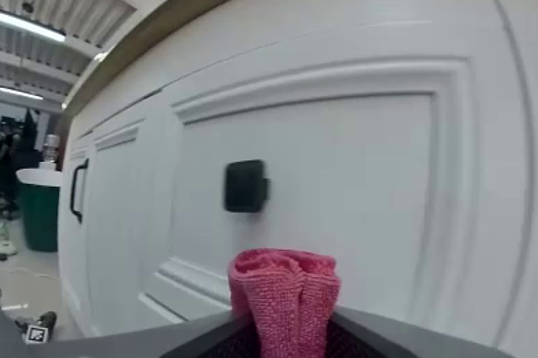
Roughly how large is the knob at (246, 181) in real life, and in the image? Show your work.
Physical span ≈ 3.1 cm
Edges: (246, 161), (246, 213)
Span in the image = 213 − 161 = 52 px
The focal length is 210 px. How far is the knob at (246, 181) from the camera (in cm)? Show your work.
Distance from the camera = focal length × physical span / span in the image = 210 × 3.1 / 52 = 12.5 cm
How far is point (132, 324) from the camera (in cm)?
21.0
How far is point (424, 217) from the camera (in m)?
0.097
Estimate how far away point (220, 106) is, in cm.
15.3
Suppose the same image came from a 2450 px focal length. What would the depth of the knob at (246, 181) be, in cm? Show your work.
Distance from the camera = focal length × physical span / span in the image = 2450 × 3.1 / 52 = 146.1 cm
